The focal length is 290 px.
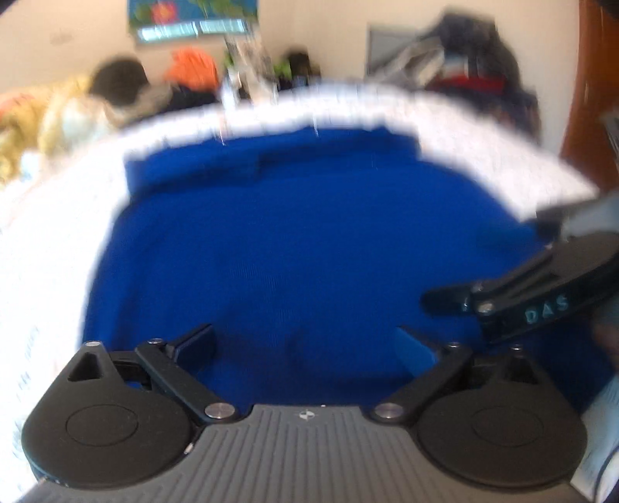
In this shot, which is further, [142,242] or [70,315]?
[142,242]

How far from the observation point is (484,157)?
427mm

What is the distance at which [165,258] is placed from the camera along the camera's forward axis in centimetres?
21.0

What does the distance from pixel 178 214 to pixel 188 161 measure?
0.14 metres

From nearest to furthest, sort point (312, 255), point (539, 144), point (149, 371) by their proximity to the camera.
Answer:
point (149, 371) → point (312, 255) → point (539, 144)

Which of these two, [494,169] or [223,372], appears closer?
[223,372]

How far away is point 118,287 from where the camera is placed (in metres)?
0.18

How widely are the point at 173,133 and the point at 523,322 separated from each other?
62.1cm

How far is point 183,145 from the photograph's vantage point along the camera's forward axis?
0.42m

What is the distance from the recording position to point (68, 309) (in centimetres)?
16.7

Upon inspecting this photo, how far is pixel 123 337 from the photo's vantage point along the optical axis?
0.15 meters

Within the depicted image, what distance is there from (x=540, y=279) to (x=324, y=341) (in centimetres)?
11.4

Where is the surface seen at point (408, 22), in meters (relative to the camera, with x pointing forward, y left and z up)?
(1.664, -0.847, 1.947)

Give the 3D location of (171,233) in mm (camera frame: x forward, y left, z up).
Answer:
(235, 117, 22)

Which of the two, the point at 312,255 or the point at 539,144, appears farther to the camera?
the point at 539,144

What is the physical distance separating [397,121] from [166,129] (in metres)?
0.51

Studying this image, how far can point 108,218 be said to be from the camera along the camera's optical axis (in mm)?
263

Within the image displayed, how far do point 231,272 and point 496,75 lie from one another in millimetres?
1915

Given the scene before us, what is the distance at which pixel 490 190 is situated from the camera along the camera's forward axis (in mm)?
322

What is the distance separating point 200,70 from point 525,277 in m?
1.68

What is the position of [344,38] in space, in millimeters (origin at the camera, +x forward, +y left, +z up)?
(2145, -369, 2096)

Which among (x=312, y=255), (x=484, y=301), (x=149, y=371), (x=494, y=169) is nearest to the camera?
(x=149, y=371)

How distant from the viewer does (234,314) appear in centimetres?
17.0
